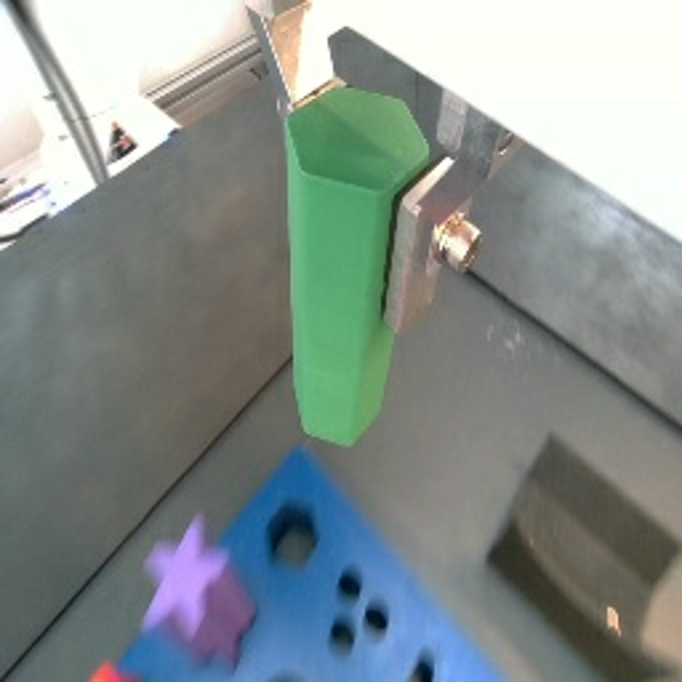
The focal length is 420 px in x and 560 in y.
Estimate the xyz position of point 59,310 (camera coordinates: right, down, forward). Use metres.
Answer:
(-0.229, -0.021, 0.347)

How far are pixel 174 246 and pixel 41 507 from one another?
0.202m

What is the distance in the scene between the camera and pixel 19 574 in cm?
33.4

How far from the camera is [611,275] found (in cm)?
46.0

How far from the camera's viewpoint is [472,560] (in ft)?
1.234

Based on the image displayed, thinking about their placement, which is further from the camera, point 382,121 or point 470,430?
point 470,430

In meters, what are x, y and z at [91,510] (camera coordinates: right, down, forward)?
(-0.212, 0.109, 0.363)

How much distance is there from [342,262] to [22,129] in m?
0.852

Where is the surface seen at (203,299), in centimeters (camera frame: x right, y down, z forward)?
(-12.9, -3.3, 41.7)

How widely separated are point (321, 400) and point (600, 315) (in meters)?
0.420

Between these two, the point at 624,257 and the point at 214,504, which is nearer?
the point at 214,504

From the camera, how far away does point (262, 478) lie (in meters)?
0.413

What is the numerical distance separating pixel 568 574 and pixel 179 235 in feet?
1.397

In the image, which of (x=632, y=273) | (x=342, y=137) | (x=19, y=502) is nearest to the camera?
(x=342, y=137)

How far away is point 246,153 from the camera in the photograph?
1.449 feet

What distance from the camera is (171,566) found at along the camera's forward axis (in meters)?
0.229

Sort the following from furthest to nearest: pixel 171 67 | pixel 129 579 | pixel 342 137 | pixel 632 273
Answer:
1. pixel 171 67
2. pixel 632 273
3. pixel 129 579
4. pixel 342 137

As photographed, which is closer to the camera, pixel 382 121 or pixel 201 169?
pixel 382 121

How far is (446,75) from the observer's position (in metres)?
0.081

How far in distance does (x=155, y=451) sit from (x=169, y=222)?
0.538ft

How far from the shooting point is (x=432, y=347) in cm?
48.9

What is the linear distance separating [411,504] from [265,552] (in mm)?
147

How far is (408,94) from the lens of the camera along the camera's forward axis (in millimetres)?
568
